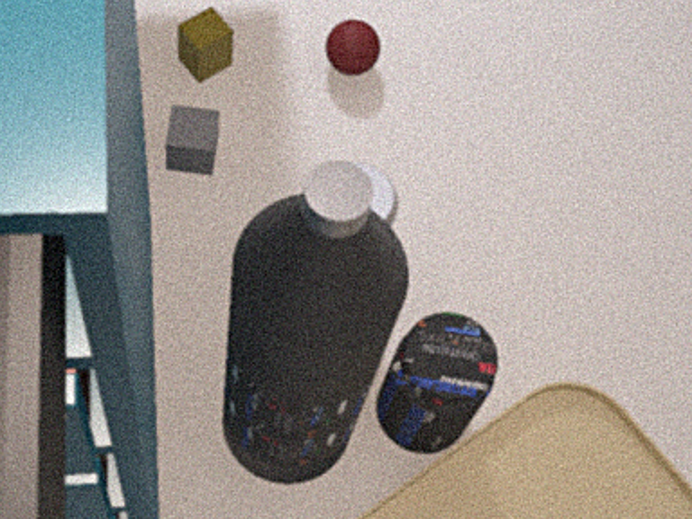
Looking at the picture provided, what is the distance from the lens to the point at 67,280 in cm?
37.4

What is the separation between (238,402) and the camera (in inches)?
25.98

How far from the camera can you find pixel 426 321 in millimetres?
700

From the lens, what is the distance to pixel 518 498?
2.501ft

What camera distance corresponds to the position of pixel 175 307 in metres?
0.798

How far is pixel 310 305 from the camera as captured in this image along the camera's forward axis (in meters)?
0.529

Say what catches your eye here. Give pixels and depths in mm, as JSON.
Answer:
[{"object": "block", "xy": [204, 44], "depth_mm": 846}, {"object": "ball", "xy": [352, 47], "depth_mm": 868}, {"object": "jar", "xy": [437, 382], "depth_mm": 683}]
